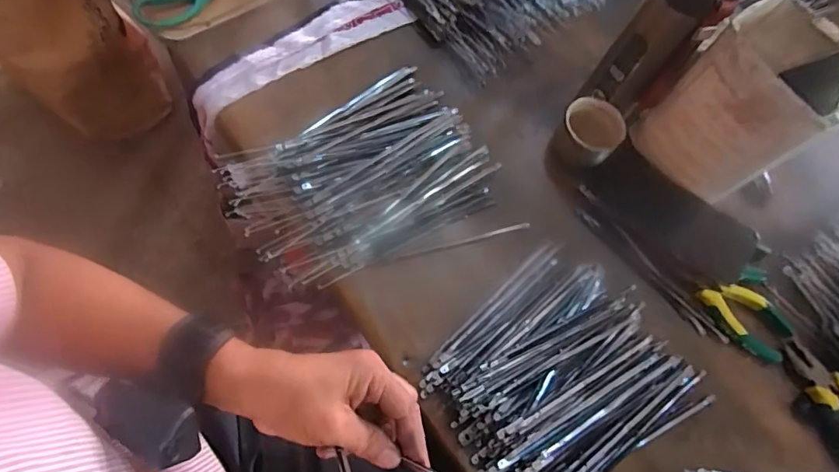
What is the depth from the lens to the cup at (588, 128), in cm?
54.0
